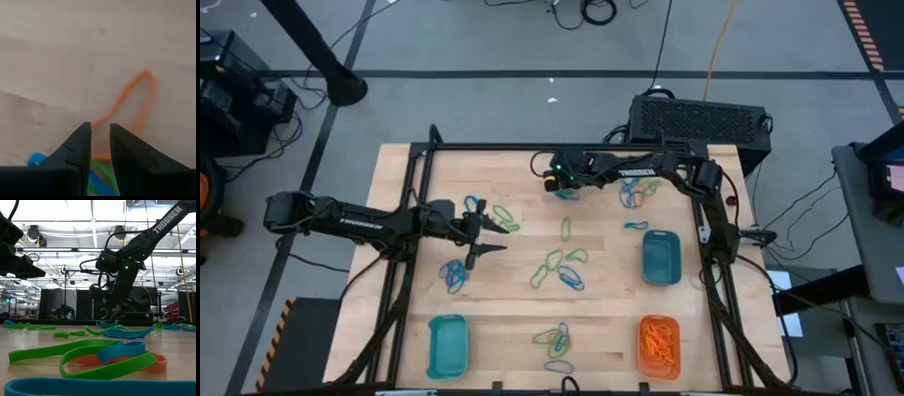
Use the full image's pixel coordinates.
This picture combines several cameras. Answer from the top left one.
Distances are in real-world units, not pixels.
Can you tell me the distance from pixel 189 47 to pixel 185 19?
0.021 metres

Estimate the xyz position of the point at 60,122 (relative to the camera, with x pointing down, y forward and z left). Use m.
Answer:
(0.019, 0.133, 0.029)

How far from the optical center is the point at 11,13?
156mm

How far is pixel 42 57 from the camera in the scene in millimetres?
144

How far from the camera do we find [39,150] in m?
0.133

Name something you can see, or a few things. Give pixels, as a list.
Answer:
- orange band (133, 103)

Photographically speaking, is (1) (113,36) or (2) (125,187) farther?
(1) (113,36)

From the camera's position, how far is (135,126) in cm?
12.4

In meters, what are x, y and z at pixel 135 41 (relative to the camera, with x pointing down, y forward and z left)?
(-0.042, 0.134, -0.027)

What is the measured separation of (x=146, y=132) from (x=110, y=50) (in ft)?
0.214

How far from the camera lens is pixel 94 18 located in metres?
0.142

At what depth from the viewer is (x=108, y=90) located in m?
0.131

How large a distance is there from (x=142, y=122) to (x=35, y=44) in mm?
107

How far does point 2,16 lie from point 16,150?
0.398ft

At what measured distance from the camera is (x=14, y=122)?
139mm

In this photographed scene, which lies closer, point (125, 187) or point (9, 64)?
point (125, 187)

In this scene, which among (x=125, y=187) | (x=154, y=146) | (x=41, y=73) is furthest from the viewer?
(x=41, y=73)

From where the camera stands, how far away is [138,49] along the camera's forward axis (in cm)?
13.2
